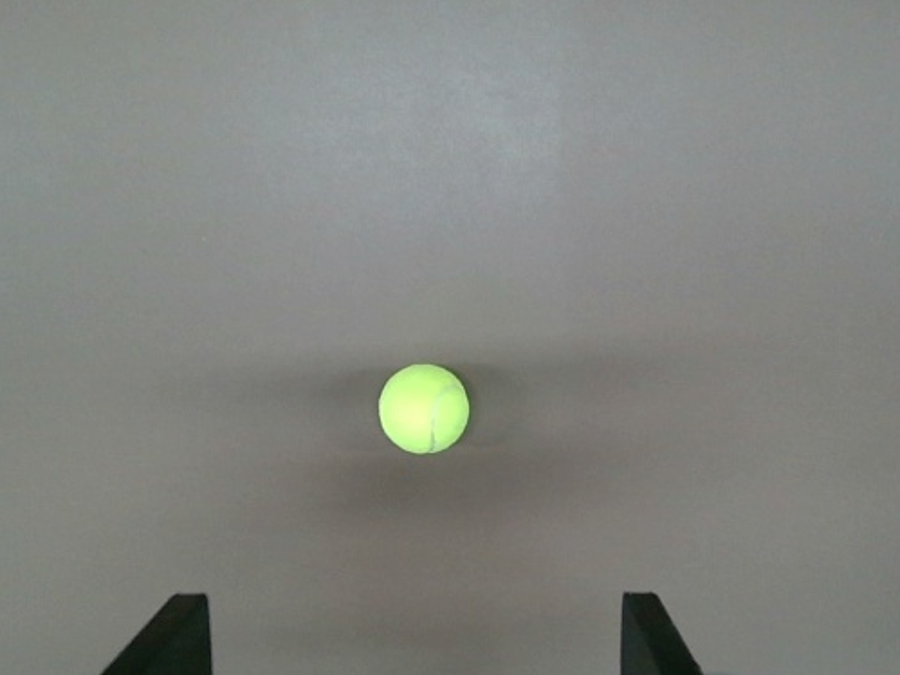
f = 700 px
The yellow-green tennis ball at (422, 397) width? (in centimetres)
Something like 6.1 centimetres.

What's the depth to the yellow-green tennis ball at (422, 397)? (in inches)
The yellow-green tennis ball at (422, 397) sits about 18.5 inches away.

